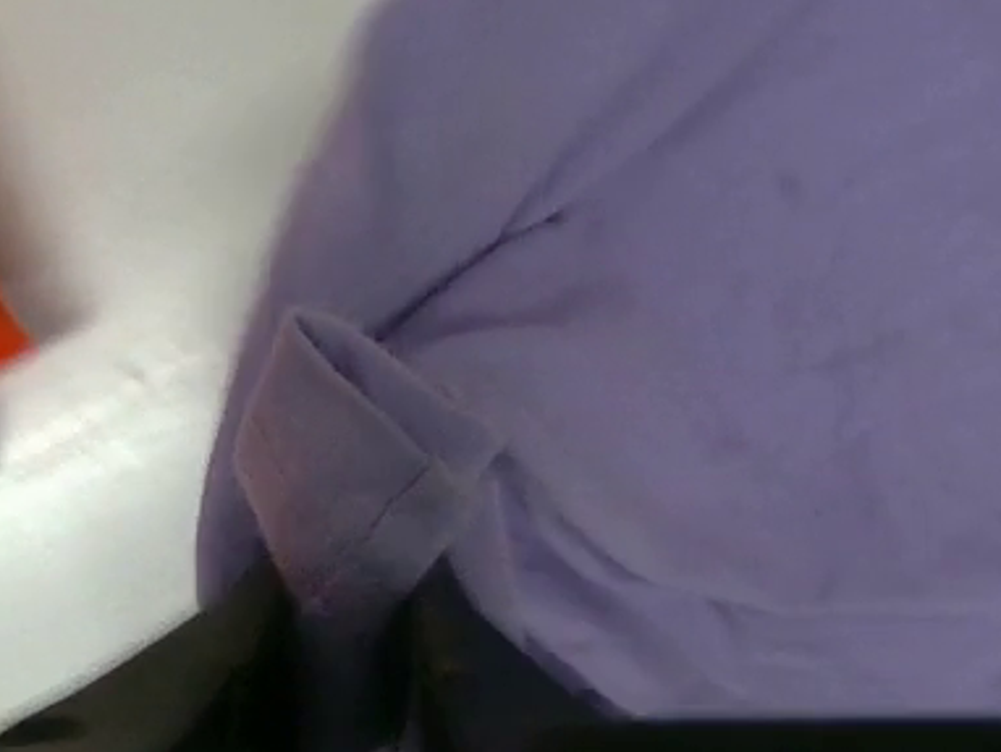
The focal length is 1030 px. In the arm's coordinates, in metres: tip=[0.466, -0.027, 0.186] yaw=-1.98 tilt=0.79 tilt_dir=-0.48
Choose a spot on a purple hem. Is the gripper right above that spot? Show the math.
Purple hem: pixel (344, 478)
Where the gripper would land: (353, 536)
Error right in the image ≈ -0.002 m
Error up in the image ≈ 0.011 m
Image right, in the arm's axes = (cos(yaw), sin(yaw)) = (cos(-1.98), sin(-1.98)) = (-0.398, -0.917)
Image up, in the arm's axes = (-sin(yaw), cos(yaw)) = (0.917, -0.398)
Move = error right × image right + error up × image up = -0.002 × (-0.398, -0.917) + 0.011 × (0.917, -0.398) = (0.011, -0.003) m
Goal = tip + move = (0.466, -0.027) + (0.011, -0.003) = (0.477, -0.030) m
Length of the move = √(0.011² + (-0.003)²) = 0.011 m
Lined up (within 0.02 m)? 0.011 < 0.02, so yes
